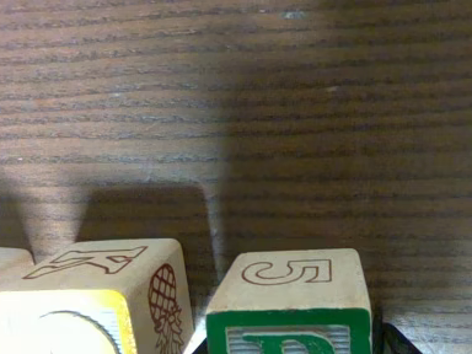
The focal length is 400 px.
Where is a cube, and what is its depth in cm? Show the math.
Position in the image: (289, 306)
Endpoints: (209, 343), (370, 340)
Span in the image = sqrt((370 - 209)**2 + (343 - 340)**2) = 161 px
True span ~ 2.9 cm
Distance from the camera = focal length * true span / span in the image = 400 * 2.9 / 161 = 7.2 cm
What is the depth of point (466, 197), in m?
0.092
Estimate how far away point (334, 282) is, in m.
0.080
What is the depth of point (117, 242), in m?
0.098
